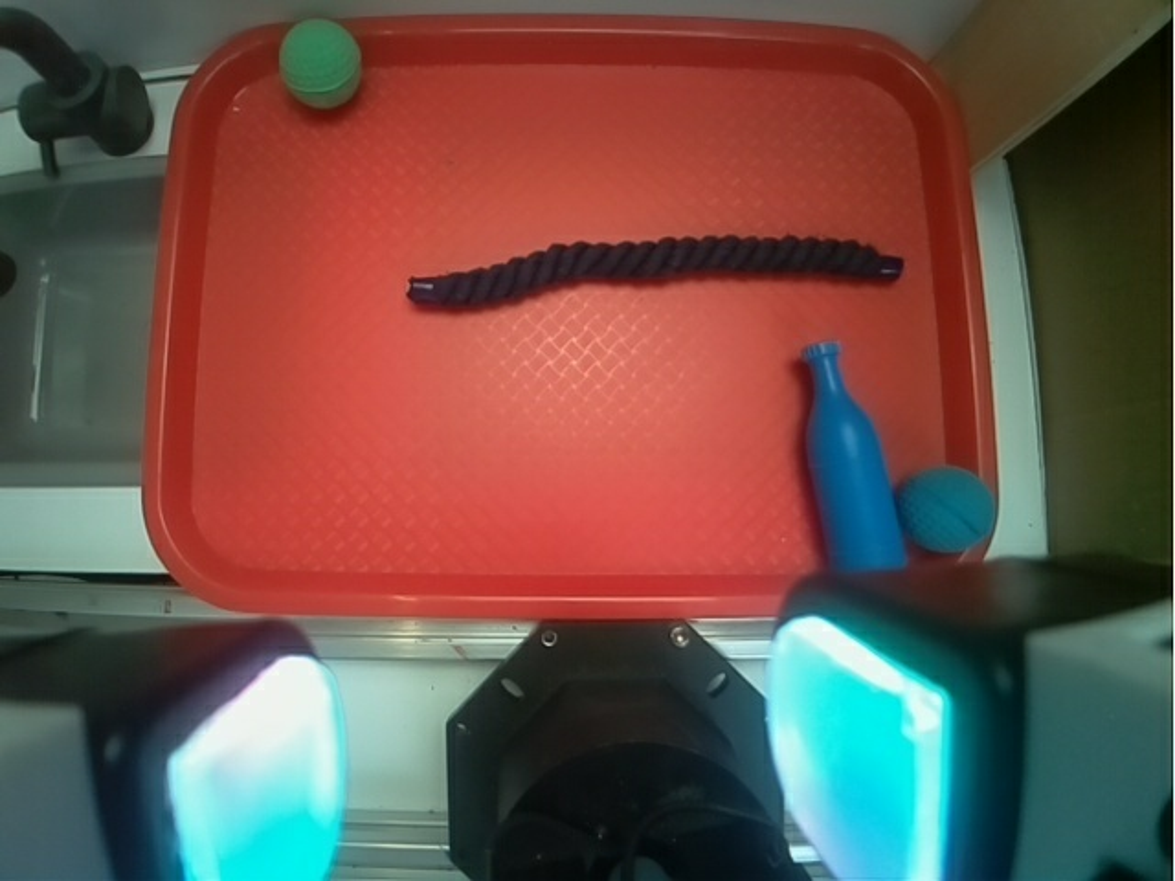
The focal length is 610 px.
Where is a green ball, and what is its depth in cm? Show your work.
Pixel: (320, 65)
Edges: (279, 64), (360, 64)
Apparent size = 360 - 279 = 81 px
Physical size ≈ 4.0 cm
Distance from the camera = focal length * physical size / apparent size = 610 * 4.0 / 81 = 30.1 cm
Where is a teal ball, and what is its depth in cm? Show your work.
Pixel: (944, 509)
Edges: (898, 510), (995, 510)
Apparent size = 995 - 898 = 97 px
Physical size ≈ 4.4 cm
Distance from the camera = focal length * physical size / apparent size = 610 * 4.4 / 97 = 27.7 cm
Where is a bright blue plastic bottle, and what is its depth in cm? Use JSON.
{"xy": [850, 470], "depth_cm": 27.4}
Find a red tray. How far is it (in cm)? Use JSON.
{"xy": [551, 478], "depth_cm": 29.8}
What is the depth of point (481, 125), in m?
0.308
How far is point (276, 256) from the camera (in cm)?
30.4
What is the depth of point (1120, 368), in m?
0.264
